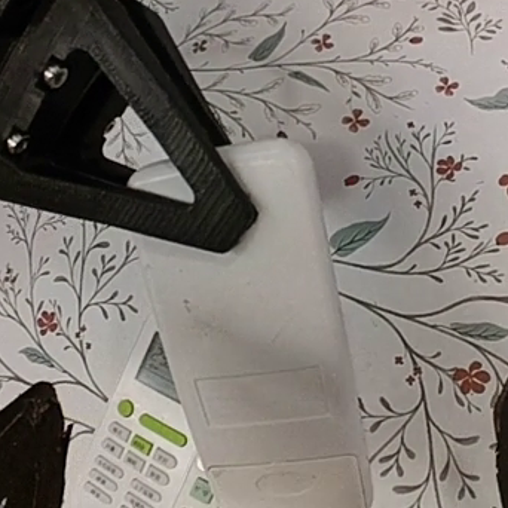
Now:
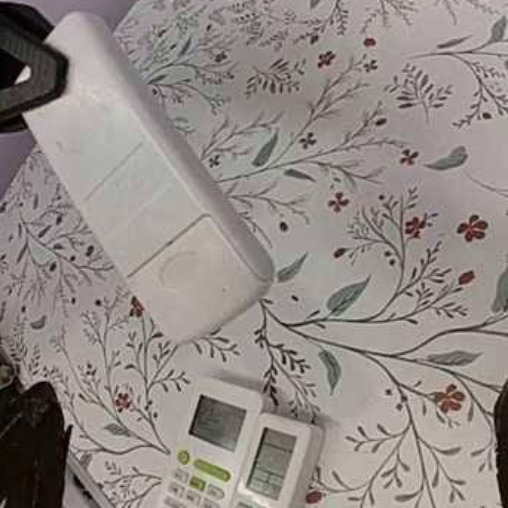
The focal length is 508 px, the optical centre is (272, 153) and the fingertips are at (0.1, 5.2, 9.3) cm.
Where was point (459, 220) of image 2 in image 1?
[502, 171]
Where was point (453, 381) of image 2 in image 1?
[479, 357]
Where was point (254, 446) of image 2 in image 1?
[222, 408]
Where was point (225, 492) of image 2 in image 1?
[178, 460]
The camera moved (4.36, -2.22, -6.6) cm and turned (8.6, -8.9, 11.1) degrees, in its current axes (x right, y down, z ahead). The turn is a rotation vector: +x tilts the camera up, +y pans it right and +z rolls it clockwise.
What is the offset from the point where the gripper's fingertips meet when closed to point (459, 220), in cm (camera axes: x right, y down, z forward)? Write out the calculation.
Match in image 1: (502, 171)
Lens distortion: large, but it mostly cancels out here
Corrected for the turn = (502, 171) rotated by (-8.6, 8.9, -11.1) degrees = (615, 195)
Shift in x = 615 − 459 = 156 px
Pixels from centre = 615 − 272 = 343 px
Depth = (focal length × move right − pixels from centre × move ahead) ÷ shift = (508 × 4.36 − 343 × (-6.6)) ÷ 156 = (2214.88 − (-2263.8)) ÷ 156 = 4478.68 ÷ 156 = 28.7 cm
Right of the camera ≈ 11.2 cm
Down from the camera ≈ 4.0 cm
From the fingertips = (right, down, depth) − fingertips = (11.2, 4.0, 28.7) − (0.1, 5.2, 9.3) = (11.1, -1.2, 19.4) cm
If I closed now, would that point be between the fingertips? no
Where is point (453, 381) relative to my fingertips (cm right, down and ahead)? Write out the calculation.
Match in image 1: (479, 357)
Lens distortion: large, but it mostly cancels out here
Corrected for the turn = (479, 357) rotated by (-8.6, 8.9, -11.1) degrees = (649, 415)
Shift in x = 649 − 453 = 196 px
Pixels from centre = 649 − 272 = 377 px
Depth = (focal length × move right − pixels from centre × move ahead) ÷ shift = (508 × 4.36 − 377 × (-6.6)) ÷ 196 = (2214.88 − (-2488.2)) ÷ 196 = 4703.08 ÷ 196 = 24.0 cm
Right of the camera ≈ 9.7 cm
Down from the camera ≈ 12.1 cm
From the fingertips = (right, down, depth) − fingertips = (9.7, 12.1, 24.0) − (0.1, 5.2, 9.3) = (9.6, 6.9, 14.7) cm
If I closed now, would that point be between the fingertips? no
